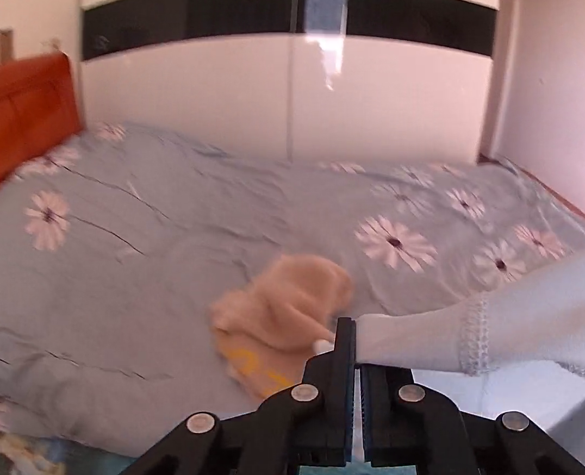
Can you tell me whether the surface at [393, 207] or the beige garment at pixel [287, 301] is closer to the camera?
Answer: beige garment at pixel [287, 301]
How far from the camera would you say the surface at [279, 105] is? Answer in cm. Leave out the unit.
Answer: 149.3
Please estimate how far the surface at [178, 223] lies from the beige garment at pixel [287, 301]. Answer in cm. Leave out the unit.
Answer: 46.6
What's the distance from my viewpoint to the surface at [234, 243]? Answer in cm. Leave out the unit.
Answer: 87.9
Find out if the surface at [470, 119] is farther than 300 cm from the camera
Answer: No.
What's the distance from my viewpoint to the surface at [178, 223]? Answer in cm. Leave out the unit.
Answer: 93.0
